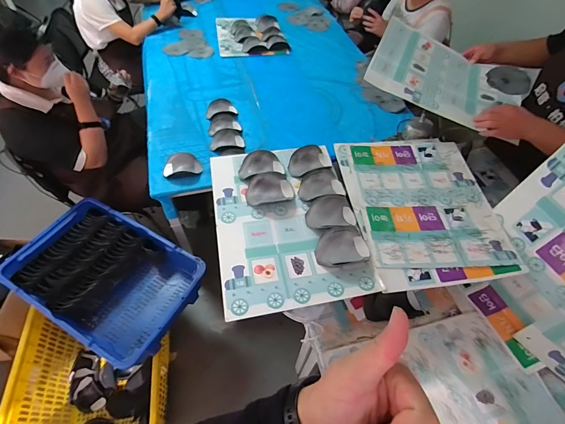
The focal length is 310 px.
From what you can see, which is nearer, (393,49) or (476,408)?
(476,408)

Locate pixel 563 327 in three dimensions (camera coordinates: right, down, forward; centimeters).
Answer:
(71.4, 29.2, 78.8)

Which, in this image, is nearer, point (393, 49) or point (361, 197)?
point (361, 197)

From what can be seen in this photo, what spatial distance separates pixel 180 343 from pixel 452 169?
147.4 centimetres

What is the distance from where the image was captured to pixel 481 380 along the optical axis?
0.815 metres

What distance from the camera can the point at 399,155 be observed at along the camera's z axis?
3.471 ft

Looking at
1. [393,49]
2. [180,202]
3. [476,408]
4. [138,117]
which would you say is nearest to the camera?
[476,408]

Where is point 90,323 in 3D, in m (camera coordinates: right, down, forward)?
(-0.755, 0.438, 1.223)

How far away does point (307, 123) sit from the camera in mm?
1431

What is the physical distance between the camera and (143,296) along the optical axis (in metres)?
1.284

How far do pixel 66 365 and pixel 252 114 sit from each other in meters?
1.389

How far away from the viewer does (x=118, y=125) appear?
150.3 cm

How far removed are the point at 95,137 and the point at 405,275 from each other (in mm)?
1234

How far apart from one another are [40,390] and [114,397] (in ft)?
0.937

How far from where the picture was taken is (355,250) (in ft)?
2.671

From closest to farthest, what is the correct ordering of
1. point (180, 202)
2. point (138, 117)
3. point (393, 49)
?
point (393, 49) → point (180, 202) → point (138, 117)

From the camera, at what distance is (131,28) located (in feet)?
6.033

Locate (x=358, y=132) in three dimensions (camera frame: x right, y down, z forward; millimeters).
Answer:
(346, -363, 1418)

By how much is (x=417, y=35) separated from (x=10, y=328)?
1925 millimetres

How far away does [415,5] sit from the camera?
170.0 centimetres

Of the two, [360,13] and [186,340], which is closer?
[186,340]

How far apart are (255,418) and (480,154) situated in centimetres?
141.1

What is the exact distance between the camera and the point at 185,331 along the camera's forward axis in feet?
5.296
